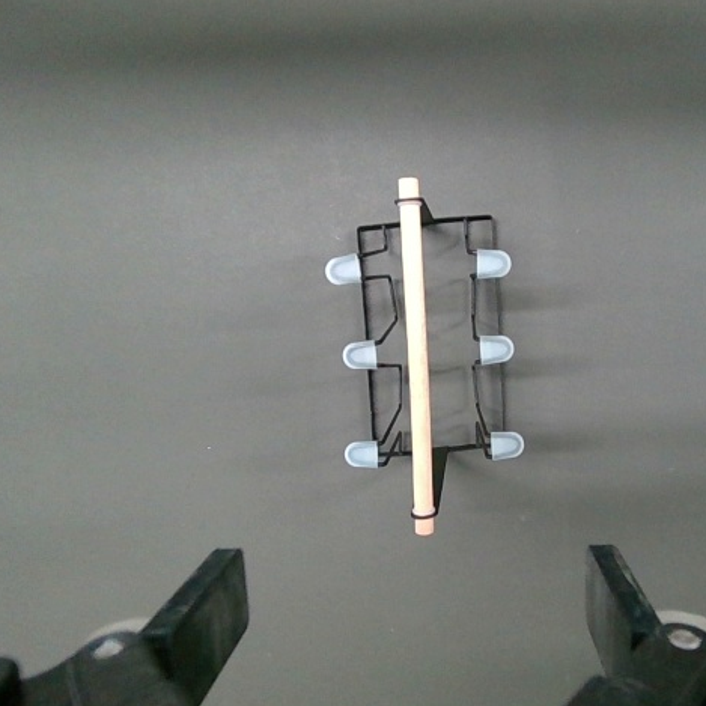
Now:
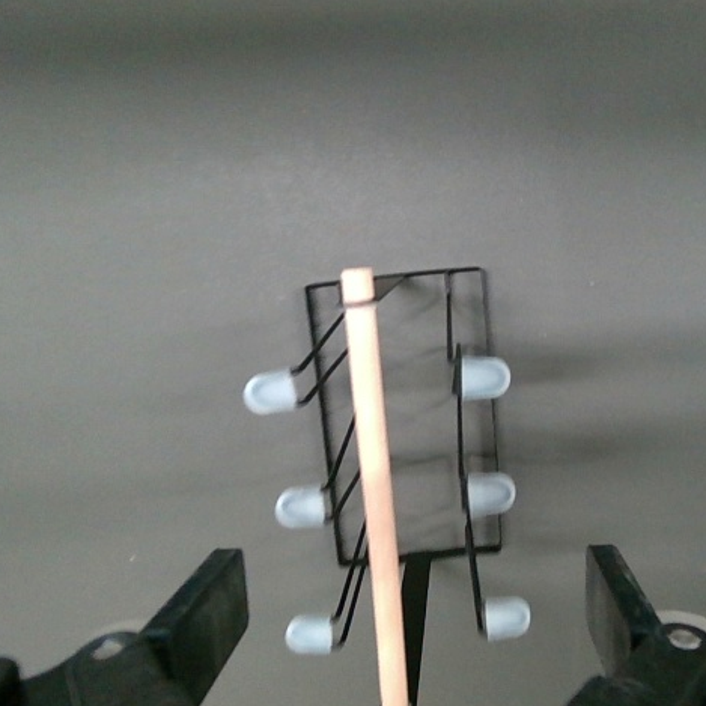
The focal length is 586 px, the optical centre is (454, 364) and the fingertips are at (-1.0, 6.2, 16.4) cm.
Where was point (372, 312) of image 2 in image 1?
[418, 209]
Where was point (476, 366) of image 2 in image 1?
[487, 255]
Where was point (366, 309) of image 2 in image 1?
[415, 205]
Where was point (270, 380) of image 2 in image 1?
[345, 262]
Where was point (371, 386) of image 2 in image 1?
[417, 265]
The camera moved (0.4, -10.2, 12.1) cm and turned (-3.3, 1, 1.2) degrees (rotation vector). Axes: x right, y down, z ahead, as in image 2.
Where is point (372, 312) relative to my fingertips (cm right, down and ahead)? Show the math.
In image 1: (418, 209)
Lens distortion: small
With the camera's turn undone = (418, 209) rotated by (3.3, -1, -1.2) degrees = (403, 173)
Shift in y = 173 - 312 = -139 px
Pixels from centre = 173 - 364 = -191 px
Depth = (focal length * move down - pixels from centre * move ahead) / shift = (586 * (-10.2) - (-191) * 12.1) / (-139) = (-5977.2 - (-2311.1)) / (-139) = -3666.1 / (-139) = 26.4 cm
Right of the camera = (x - centre x) * depth / focal length = (372 - 454) * 26.4 / 586 = -3.7 cm
Down from the camera = (y - centre y) * depth / focal length = (312 - 364) * 26.4 / 586 = -2.3 cm
From the fingertips = (right, down, depth) - fingertips = (-3.7, -2.3, 26.4) - (-1.0, 6.2, 16.4) = (-2.7, -8.5, 10.0) cm
Would the fingertips close on that exact spot? no
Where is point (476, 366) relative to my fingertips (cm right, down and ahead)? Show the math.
In image 1: (487, 255)
Lens distortion: small
With the camera's turn undone = (487, 255) rotated by (3.3, -1, -1.2) degrees = (474, 219)
Shift in y = 219 - 366 = -147 px
Pixels from centre = 219 - 364 = -145 px
Depth = (focal length * move down - pixels from centre * move ahead) / shift = (586 * (-10.2) - (-145) * 12.1) / (-147) = (-5977.2 - (-1754.5)) / (-147) = -4222.7 / (-147) = 28.7 cm
Right of the camera = (x - centre x) * depth / focal length = (476 - 454) * 28.7 / 586 = 1.1 cm
Down from the camera = (y - centre y) * depth / focal length = (366 - 364) * 28.7 / 586 = 0.1 cm
From the fingertips = (right, down, depth) - fingertips = (1.1, 0.1, 28.7) - (-1.0, 6.2, 16.4) = (2.1, -6.1, 12.3) cm
Would the fingertips close on that exact spot? no
